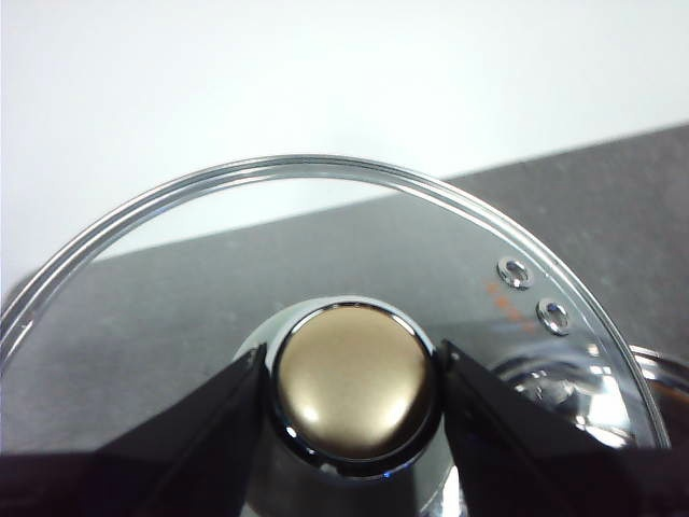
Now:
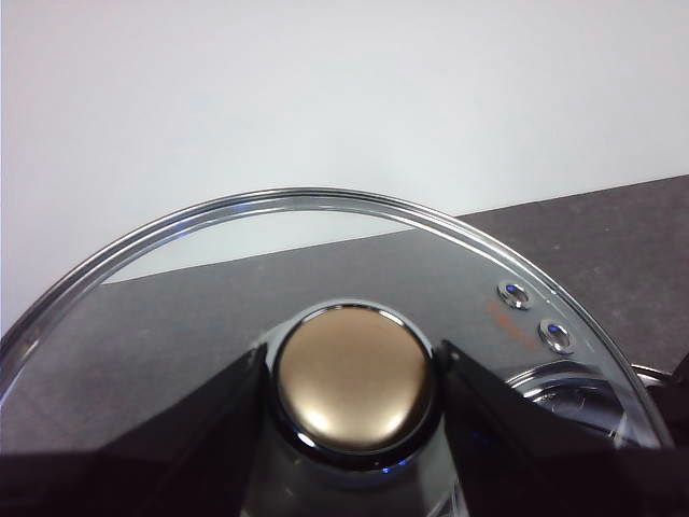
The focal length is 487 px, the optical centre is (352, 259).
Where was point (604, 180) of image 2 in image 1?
[591, 134]
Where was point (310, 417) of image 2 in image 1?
moved
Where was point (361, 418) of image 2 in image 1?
moved
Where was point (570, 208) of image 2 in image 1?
[555, 166]
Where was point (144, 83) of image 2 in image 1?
[82, 49]
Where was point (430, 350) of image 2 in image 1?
on the gripper
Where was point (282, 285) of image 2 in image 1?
[253, 265]
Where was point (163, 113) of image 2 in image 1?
[106, 83]
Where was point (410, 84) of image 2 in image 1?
[380, 38]
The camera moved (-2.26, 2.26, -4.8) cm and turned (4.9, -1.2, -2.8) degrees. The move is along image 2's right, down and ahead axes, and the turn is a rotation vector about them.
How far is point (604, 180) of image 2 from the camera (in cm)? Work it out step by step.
In image 1: (591, 134)
Lens distortion: small
Without the rotation = (591, 134) rotated by (-4.9, 1.2, 2.8) degrees = (604, 188)
Disparity in y = 188 - 180 = 8 px, too small to triangulate
Depth by eye ≈ 88.2 cm
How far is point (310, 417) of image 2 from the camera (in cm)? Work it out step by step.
In image 1: it moved, so can't triangulate
Depth by eye ≈ 10.2 cm
